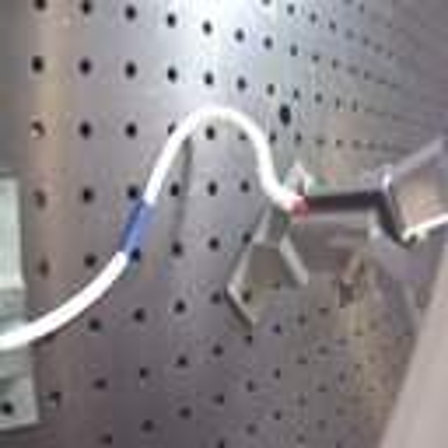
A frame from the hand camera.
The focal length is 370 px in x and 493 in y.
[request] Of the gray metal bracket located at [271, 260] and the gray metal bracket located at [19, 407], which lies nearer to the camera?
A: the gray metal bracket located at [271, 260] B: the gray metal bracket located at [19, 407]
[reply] B
